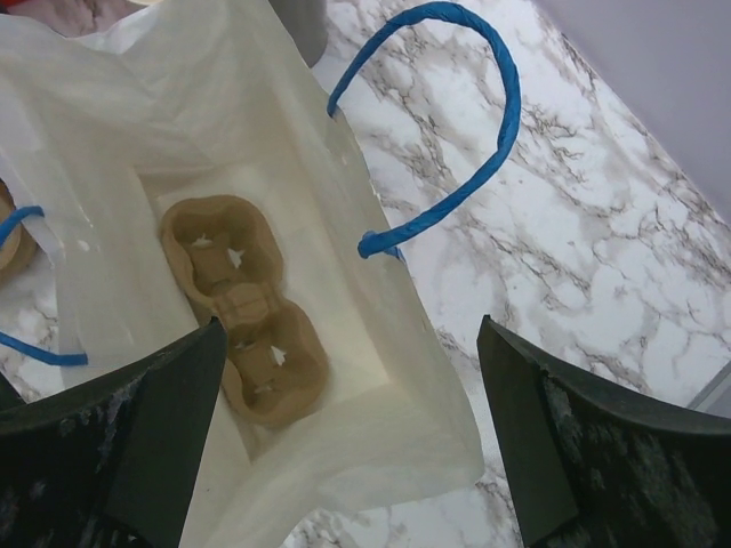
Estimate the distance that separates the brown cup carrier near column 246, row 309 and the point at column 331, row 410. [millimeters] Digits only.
133
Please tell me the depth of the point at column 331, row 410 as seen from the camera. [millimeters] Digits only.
446
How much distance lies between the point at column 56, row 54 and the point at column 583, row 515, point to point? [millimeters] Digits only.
277
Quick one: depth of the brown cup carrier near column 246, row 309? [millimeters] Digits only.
408
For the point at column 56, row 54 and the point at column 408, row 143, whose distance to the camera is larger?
point at column 408, row 143
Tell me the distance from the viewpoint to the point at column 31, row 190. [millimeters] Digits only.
198
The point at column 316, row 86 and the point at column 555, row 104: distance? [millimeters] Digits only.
411
